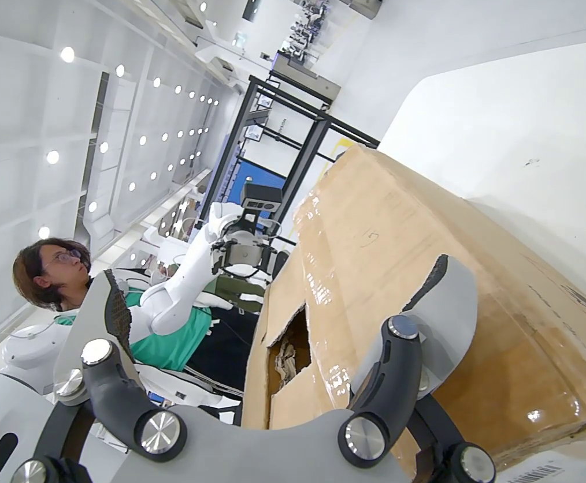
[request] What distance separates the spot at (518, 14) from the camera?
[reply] approximately 132.7 centimeters
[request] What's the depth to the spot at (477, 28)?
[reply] approximately 160.8 centimeters
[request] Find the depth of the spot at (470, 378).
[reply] approximately 10.3 centimeters
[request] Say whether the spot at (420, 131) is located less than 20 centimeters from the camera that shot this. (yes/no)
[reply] no
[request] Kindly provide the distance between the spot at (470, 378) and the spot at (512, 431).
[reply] approximately 2.1 centimeters
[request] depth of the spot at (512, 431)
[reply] approximately 8.4 centimeters
